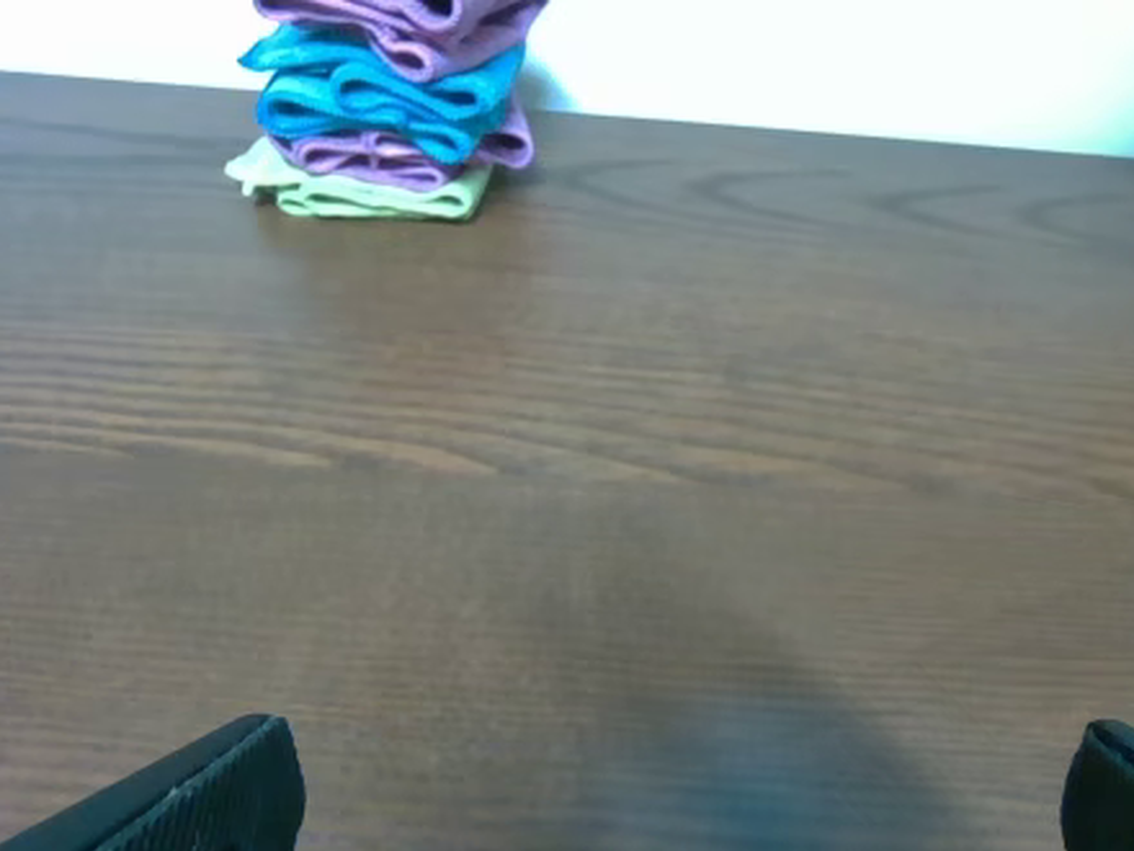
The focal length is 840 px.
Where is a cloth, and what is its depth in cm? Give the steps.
Location: (341, 197)
Edges: (225, 171), (478, 200)
Size in pixels = sqrt((478 - 225)^2 + (200 - 171)^2) = 255 px
True size: about 13.8 cm
Depth = focal length * true size / size in pixels = 840 * 13.8 / 255 = 45.5 cm
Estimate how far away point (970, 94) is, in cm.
58.5
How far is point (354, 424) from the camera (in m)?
0.333
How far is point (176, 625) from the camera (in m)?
0.261
